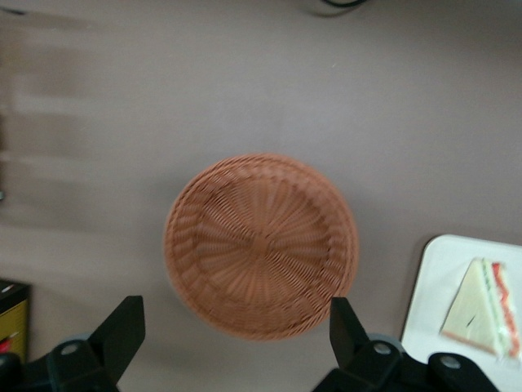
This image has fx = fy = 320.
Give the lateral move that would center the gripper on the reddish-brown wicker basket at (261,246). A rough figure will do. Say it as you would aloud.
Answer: right one centimetre
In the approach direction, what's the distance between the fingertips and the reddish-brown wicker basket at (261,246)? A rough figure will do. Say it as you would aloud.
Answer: thirty-four centimetres
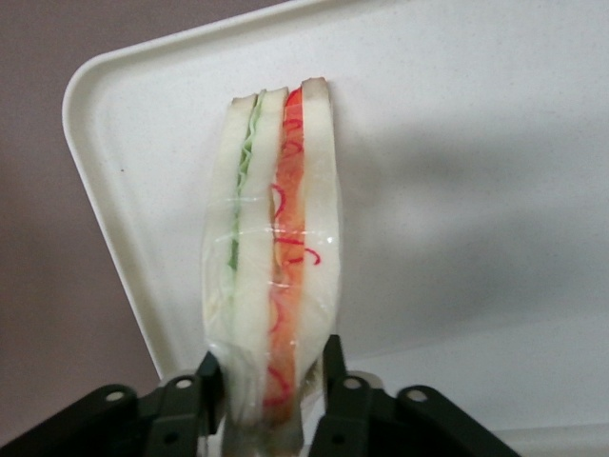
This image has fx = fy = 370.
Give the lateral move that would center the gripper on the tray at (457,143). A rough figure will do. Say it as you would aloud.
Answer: right eight centimetres
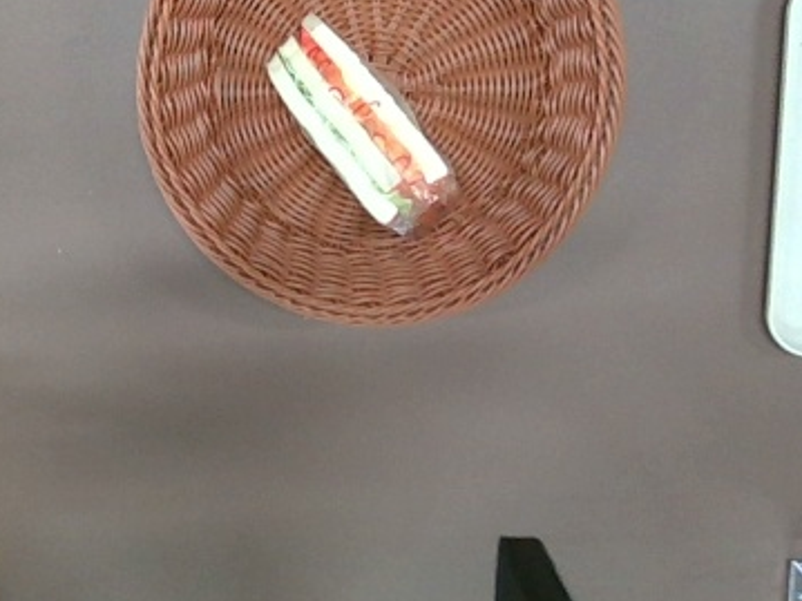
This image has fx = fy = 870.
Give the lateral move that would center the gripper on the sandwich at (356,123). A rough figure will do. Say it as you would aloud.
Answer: right four centimetres
